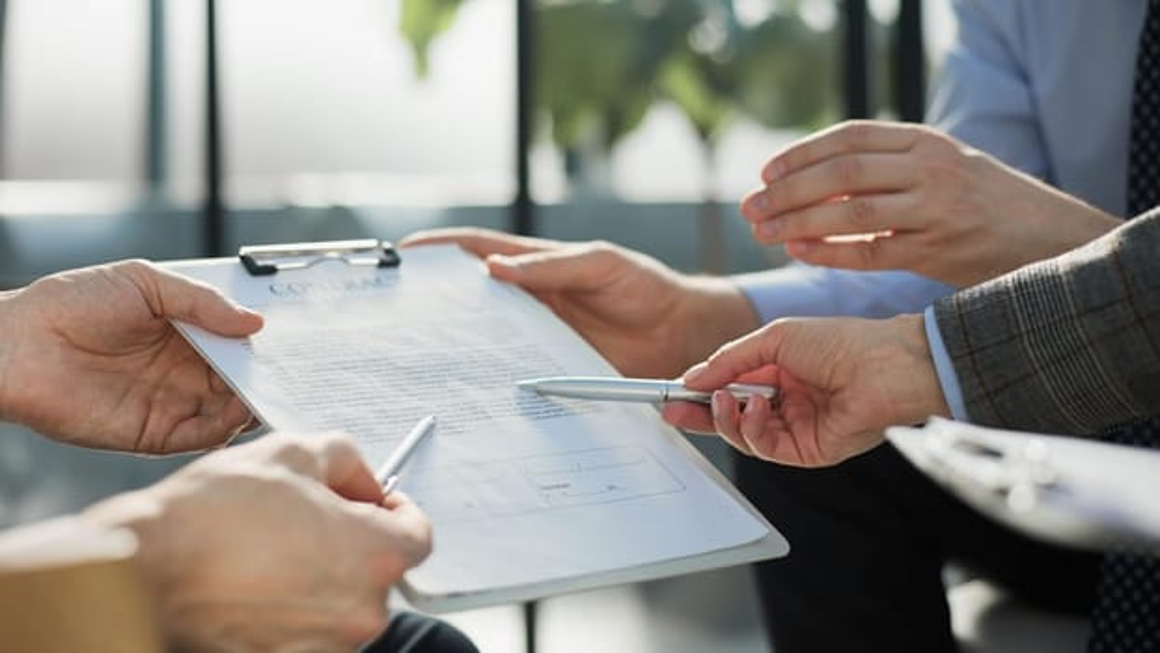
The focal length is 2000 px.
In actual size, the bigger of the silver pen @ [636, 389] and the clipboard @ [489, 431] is the clipboard.
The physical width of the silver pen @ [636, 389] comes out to 0.011 m.
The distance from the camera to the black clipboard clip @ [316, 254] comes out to 1.189 m.
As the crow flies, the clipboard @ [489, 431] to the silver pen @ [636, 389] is 0.088 m.
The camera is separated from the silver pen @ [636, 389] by 1.067 m.
